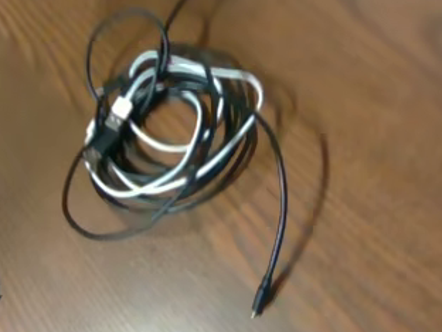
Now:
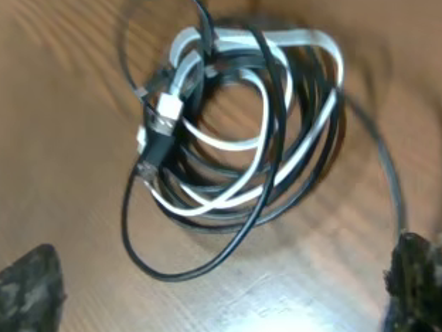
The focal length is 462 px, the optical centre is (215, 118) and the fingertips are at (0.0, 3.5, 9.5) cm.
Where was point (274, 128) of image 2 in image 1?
[202, 139]
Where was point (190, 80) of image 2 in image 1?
[142, 90]
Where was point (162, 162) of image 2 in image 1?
[106, 151]
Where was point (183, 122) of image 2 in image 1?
[129, 122]
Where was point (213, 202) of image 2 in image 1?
[141, 188]
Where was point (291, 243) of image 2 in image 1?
[198, 228]
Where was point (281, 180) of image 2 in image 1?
[199, 179]
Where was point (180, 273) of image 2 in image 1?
[107, 234]
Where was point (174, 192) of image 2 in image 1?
[110, 176]
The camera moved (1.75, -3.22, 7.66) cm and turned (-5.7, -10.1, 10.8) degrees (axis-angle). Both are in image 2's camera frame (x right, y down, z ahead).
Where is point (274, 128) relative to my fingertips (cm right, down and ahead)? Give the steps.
Same point in image 1: (202, 139)
Lens distortion: small
Without the rotation = (202, 139) rotated by (5.7, 10.1, -10.8) degrees = (283, 87)
Shift in y = 87 - 128 = -41 px
Pixels from centre = 87 - 118 = -31 px
Depth = (focal length · move down - pixels from centre · move ahead) / shift = (462 · (-3.22) - (-31) · 7.66) / (-41) = (-1487.64 - (-237.46)) / (-41) = -1250.18 / (-41) = 30.5 cm
Right of the camera = (x - centre x) · depth / focal length = (274 - 215) · 30.5 / 462 = 3.9 cm
Down from the camera = (y - centre y) · depth / focal length = (128 - 118) · 30.5 / 462 = 0.7 cm
Offset = (right, down, depth) - fingertips = (3.9, 0.7, 30.5) - (0.0, 3.5, 9.5) = (3.9, -2.8, 21.0) cm
Would closing now pinch that exact spot? no
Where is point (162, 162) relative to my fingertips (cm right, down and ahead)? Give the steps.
Same point in image 1: (106, 151)
Lens distortion: small
Without the rotation = (106, 151) rotated by (5.7, 10.1, -10.8) degrees = (193, 117)
Shift in y = 117 - 162 = -45 px
Pixels from centre = 117 - 118 = -1 px
Depth = (focal length · move down - pixels from centre · move ahead) / shift = (462 · (-3.22) - (-1) · 7.66) / (-45) = (-1487.64 - (-7.66)) / (-45) = -1479.98 / (-45) = 32.9 cm
Right of the camera = (x - centre x) · depth / focal length = (162 - 215) · 32.9 / 462 = -3.8 cm
Down from the camera = (y - centre y) · depth / focal length = (162 - 118) · 32.9 / 462 = 3.1 cm
Offset = (right, down, depth) - fingertips = (-3.8, 3.1, 32.9) - (0.0, 3.5, 9.5) = (-3.8, -0.4, 23.4) cm
Would closing now pinch that exact spot? no
